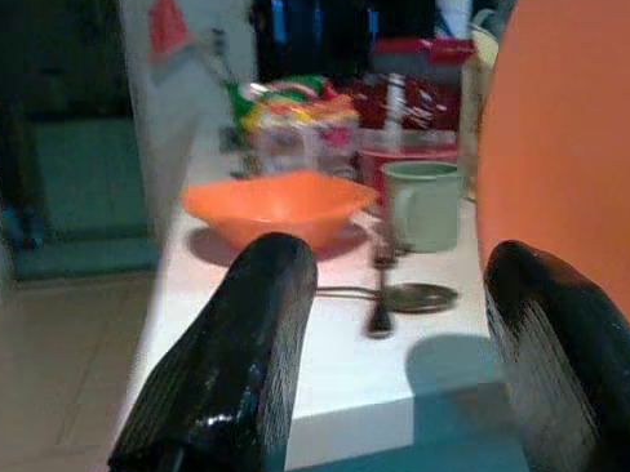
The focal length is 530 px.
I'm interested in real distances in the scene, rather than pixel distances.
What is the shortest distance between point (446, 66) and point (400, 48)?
0.074 m

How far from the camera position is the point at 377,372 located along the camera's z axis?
0.340m

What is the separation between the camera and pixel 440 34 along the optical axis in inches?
34.07

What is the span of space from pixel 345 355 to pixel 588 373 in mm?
307

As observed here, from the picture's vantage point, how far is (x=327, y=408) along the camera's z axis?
1.013 feet

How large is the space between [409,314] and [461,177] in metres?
0.172

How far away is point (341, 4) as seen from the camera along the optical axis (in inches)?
32.62

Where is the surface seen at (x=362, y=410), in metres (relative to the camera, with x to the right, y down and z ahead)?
(0.028, 0.102, 0.310)

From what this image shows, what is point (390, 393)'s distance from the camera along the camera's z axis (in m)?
0.318

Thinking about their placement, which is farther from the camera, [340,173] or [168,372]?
[340,173]

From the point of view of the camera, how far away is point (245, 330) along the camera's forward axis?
6.9cm

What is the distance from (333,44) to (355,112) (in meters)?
0.192

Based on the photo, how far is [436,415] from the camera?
322 mm

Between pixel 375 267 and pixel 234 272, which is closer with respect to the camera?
pixel 234 272

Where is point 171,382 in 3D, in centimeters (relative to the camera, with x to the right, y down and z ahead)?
(-1.7, 1.8, 6.5)

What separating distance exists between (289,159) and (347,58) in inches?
10.10

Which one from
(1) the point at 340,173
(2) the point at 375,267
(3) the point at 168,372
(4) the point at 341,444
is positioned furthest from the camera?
(1) the point at 340,173

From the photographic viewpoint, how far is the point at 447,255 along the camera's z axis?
0.521 metres

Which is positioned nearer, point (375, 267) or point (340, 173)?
point (375, 267)

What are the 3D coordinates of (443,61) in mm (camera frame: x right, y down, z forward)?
(190, -259, 756)

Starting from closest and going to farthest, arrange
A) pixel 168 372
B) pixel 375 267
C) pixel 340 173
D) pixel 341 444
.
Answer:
pixel 168 372 → pixel 341 444 → pixel 375 267 → pixel 340 173

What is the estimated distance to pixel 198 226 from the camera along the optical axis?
25.48 inches

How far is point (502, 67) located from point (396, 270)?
1.014ft
